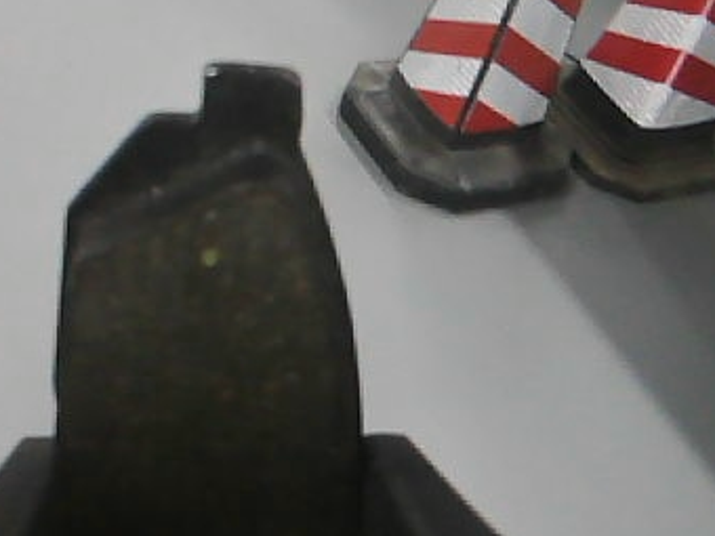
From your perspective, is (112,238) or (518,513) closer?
(112,238)

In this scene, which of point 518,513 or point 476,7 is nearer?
point 518,513

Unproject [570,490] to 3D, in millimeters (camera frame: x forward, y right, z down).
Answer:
(1476, 285, 303)

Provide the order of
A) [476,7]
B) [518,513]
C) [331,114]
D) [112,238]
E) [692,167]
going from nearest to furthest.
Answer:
[112,238], [518,513], [476,7], [331,114], [692,167]

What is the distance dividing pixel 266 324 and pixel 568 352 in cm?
159.7

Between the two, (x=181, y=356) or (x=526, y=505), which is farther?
(x=526, y=505)

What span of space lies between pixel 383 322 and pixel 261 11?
849 mm

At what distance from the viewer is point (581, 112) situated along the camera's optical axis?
82.57 inches

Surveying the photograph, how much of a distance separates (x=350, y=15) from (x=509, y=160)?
1.826 ft

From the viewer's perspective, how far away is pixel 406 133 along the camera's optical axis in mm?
1859

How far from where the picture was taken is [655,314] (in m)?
1.797

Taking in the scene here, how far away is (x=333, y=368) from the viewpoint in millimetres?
115

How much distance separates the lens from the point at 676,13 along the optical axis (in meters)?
1.918

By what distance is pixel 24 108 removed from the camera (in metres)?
1.706

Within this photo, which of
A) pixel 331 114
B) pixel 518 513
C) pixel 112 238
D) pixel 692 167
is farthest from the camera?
pixel 692 167

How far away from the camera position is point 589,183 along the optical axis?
6.576 ft

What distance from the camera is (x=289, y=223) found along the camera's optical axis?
113 mm

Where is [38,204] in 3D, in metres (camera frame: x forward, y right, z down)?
(1.557, -0.492, -0.097)

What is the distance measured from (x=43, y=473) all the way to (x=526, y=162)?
182.3 cm

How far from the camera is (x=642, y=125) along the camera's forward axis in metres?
2.000

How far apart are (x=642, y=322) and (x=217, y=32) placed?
955 millimetres

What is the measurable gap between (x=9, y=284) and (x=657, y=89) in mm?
1209

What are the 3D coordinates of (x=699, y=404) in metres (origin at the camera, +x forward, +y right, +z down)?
(1.672, 0.510, 0.206)
